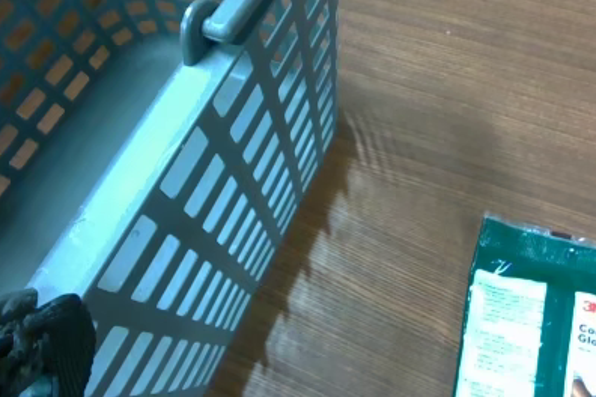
[request] To drag the dark green packet at <547, 277> toward the middle of the image, which side of it do you hold, right or left?
[reply] left
[request] Dragging the basket at <101, 124> to the right in the image: toward the centre or away from the centre?
[reply] toward the centre
[request] Scanning the gripper right-to-left across the camera view, does it line up with the dark green packet at <547, 277> after or before crossing where it is now?
[reply] before
